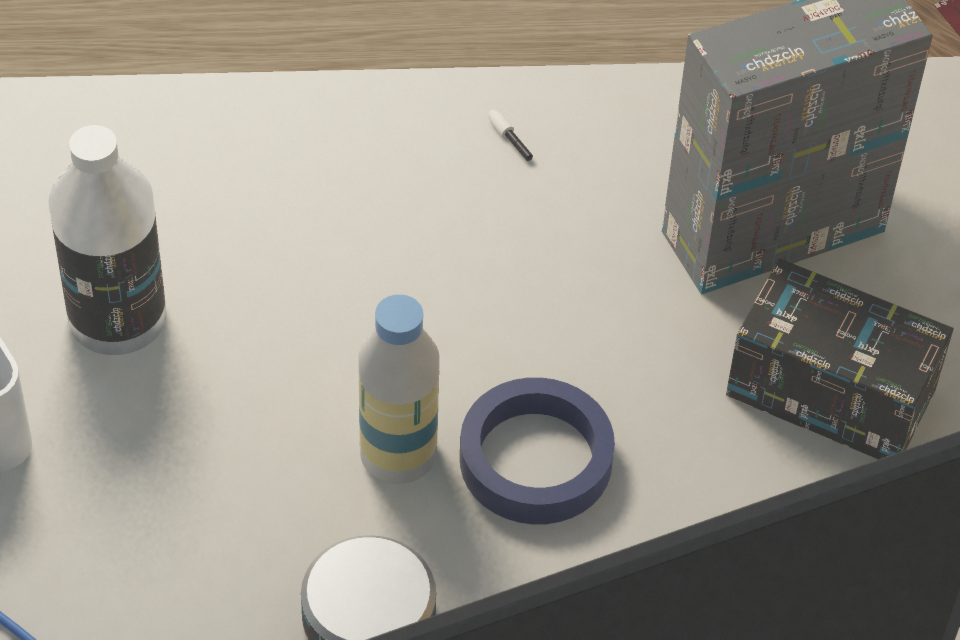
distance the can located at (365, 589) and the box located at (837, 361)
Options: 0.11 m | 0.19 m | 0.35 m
0.35 m
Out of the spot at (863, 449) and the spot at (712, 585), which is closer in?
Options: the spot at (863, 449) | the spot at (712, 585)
the spot at (712, 585)
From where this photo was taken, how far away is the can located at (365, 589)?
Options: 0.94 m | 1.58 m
1.58 m
